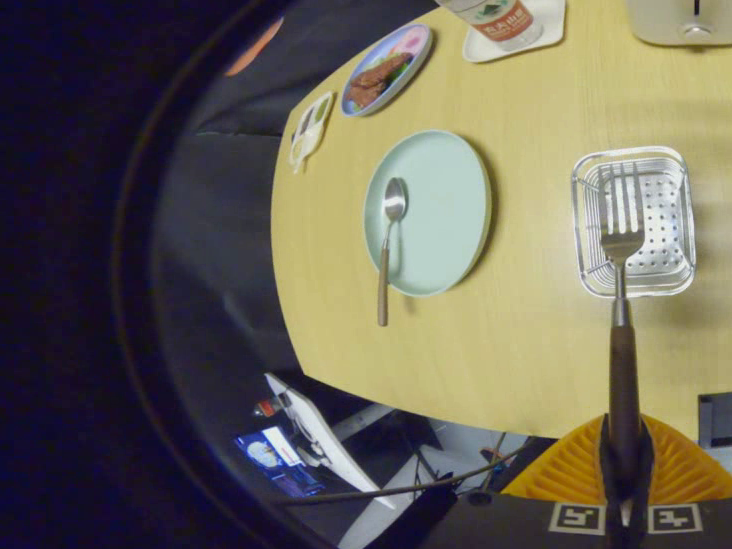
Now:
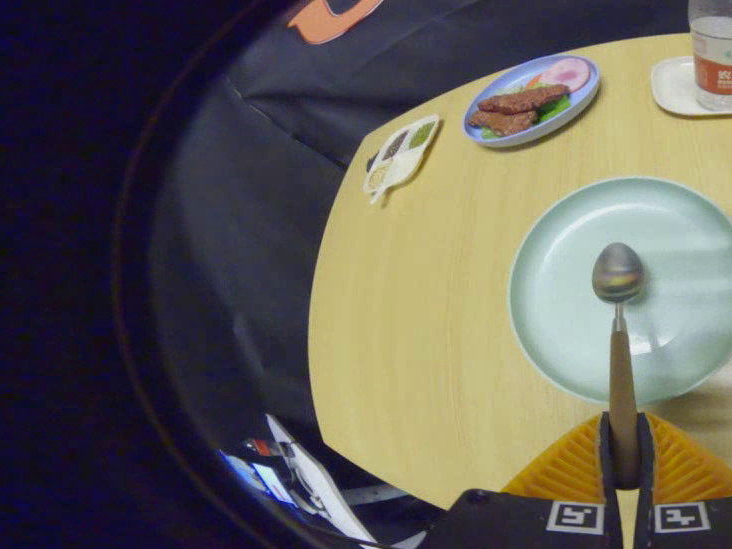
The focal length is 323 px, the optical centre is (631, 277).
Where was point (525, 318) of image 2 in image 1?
[374, 245]
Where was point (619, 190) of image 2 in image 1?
[416, 145]
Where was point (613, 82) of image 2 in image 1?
[442, 42]
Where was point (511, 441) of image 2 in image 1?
[386, 330]
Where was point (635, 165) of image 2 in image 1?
[439, 115]
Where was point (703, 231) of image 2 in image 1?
[465, 168]
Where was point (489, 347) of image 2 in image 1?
[366, 266]
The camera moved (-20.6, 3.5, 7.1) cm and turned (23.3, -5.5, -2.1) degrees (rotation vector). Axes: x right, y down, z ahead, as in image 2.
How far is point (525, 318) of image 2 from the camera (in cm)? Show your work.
Same point in image 1: (374, 245)
Lens distortion: too large to triangulate
Depth by eye ≈ 26.5 cm
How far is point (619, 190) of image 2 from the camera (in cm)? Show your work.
Same point in image 1: (416, 145)
Lens distortion: too large to triangulate
Depth by eye ≈ 28.4 cm
